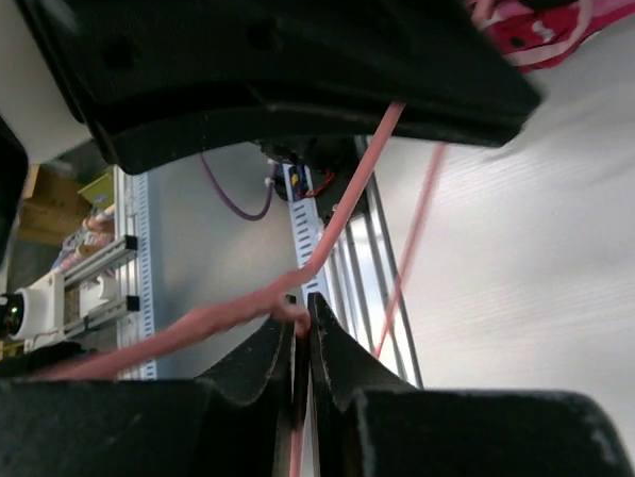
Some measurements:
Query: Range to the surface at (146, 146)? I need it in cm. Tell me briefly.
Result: About 11.2 centimetres from the camera.
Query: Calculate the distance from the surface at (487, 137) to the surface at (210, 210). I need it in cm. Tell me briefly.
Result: Best guess: 61.8 centimetres.
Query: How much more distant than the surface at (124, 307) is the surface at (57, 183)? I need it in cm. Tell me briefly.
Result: Around 178.3 centimetres deeper.
